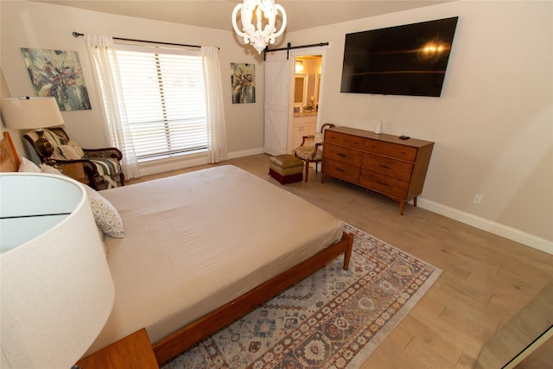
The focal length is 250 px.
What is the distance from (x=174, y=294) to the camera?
137 centimetres

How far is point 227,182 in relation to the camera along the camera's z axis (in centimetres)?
273

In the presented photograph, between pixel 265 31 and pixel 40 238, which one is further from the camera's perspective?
pixel 265 31

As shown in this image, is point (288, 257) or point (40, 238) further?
point (288, 257)

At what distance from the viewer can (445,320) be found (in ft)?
6.18

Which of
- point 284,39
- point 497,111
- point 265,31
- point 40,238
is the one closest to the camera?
point 40,238

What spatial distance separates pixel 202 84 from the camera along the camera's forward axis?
4773mm

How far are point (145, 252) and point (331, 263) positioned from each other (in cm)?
161

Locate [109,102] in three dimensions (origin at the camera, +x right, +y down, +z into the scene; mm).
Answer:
(-2550, -1252, 3861)

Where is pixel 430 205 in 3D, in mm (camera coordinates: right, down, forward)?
(2119, 285, 3479)

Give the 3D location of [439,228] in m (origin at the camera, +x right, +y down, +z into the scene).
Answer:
(1.97, 0.53, 3.06)

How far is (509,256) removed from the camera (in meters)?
2.58

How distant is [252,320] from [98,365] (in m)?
1.04

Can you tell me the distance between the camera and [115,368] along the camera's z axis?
38.6 inches

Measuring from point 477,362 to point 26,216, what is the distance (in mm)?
2290

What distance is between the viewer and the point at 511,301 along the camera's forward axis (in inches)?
80.8

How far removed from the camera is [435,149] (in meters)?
3.31

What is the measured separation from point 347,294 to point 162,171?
4.00 metres

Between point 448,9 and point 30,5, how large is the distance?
5.02 meters

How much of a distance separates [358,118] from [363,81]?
57 cm

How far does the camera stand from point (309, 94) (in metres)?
6.65

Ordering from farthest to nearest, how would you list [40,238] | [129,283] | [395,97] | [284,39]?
[284,39], [395,97], [129,283], [40,238]
